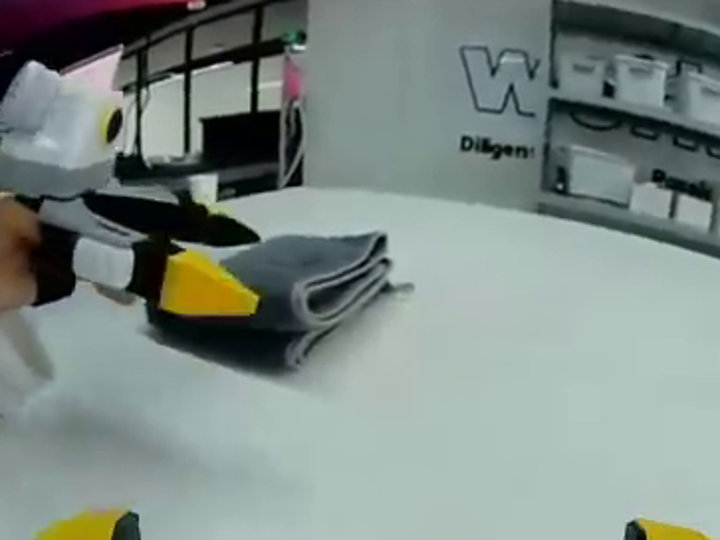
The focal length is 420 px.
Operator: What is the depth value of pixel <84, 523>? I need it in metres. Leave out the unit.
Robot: 0.074
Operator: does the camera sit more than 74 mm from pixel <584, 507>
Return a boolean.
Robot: True
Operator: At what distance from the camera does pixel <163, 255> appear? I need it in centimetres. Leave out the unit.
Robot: 17.6
